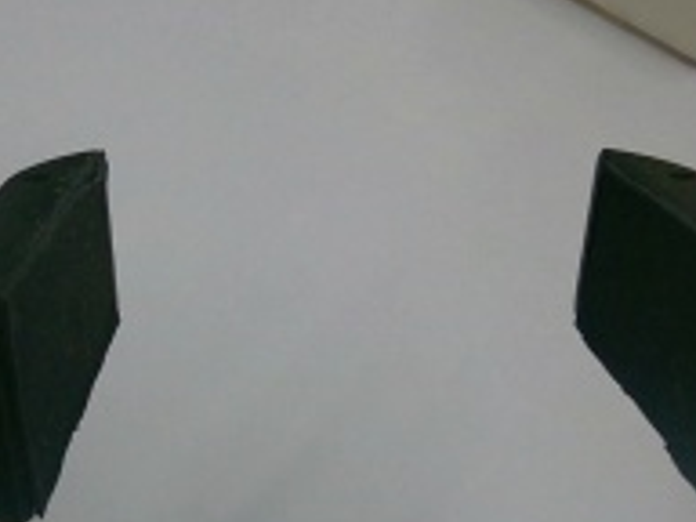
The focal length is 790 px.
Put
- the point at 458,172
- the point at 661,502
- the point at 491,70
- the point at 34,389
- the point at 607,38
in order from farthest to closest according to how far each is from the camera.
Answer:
the point at 607,38
the point at 491,70
the point at 458,172
the point at 661,502
the point at 34,389

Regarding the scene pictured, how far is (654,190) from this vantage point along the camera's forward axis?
0.095m

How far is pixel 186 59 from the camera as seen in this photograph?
31.2cm

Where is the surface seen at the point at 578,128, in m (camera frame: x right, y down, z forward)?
(0.099, -0.057, 0.345)

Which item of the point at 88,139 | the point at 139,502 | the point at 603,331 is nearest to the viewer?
the point at 603,331

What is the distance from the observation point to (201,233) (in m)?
0.249

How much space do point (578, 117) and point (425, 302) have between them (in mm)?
145

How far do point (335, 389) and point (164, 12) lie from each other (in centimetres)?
19.5

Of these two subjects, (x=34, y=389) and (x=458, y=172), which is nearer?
(x=34, y=389)

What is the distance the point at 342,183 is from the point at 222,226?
5.1cm

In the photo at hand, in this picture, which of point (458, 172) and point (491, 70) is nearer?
point (458, 172)

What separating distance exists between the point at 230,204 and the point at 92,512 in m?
0.114

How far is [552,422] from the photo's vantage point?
0.235 m

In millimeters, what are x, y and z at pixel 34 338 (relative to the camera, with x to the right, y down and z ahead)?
(-31, 8, 77)

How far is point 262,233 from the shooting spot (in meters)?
0.256

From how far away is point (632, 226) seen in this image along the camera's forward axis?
97 millimetres

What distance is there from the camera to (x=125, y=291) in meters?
0.226

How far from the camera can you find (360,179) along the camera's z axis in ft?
0.945

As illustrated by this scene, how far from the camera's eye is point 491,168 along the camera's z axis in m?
0.312

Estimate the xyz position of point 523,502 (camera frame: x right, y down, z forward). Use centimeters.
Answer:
(4.6, 6.4, 21.4)

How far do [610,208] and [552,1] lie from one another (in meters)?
0.358

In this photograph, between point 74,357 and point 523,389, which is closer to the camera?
point 74,357

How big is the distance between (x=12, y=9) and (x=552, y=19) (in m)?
0.264
